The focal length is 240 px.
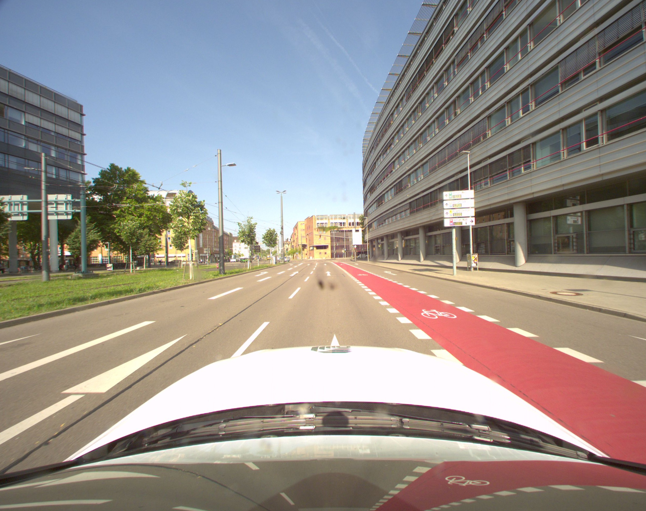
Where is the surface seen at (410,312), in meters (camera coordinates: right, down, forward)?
(2.12, 1.49, 6.21)

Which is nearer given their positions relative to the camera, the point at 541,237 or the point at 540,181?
the point at 540,181

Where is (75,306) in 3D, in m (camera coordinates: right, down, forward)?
(-7.24, 1.49, 6.94)

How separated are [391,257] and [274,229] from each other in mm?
18475

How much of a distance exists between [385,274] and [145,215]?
4863 centimetres

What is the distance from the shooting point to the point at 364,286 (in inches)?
456

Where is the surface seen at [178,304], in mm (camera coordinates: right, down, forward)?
(-4753, 1576, 7729)

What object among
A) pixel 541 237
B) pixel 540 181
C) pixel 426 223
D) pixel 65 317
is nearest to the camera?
pixel 65 317

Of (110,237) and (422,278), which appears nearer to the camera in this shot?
(422,278)

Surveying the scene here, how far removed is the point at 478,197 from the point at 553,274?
688cm

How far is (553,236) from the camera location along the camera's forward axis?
532 inches

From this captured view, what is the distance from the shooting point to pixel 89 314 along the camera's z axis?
21.3ft

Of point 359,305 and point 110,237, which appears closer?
point 359,305

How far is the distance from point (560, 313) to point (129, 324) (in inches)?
406

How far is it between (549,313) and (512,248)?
41.8ft

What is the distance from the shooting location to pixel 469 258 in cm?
1794

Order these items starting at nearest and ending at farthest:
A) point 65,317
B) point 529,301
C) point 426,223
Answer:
point 65,317, point 529,301, point 426,223

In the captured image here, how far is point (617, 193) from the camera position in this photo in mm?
10863

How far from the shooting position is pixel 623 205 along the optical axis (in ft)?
34.7

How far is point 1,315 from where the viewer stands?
5980 millimetres

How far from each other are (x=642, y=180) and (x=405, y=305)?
40.0 feet

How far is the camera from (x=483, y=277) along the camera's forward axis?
519 inches

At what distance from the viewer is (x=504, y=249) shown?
1670 cm
